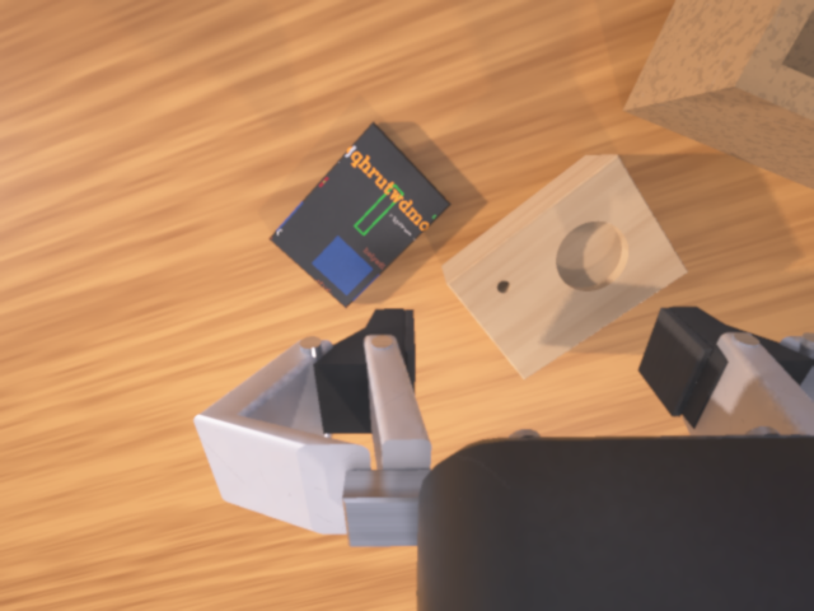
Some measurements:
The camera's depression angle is 70°.
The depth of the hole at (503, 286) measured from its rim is 0.4 cm.
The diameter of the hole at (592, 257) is 2.2 cm.
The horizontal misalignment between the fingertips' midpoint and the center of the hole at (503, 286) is 0.9 cm.
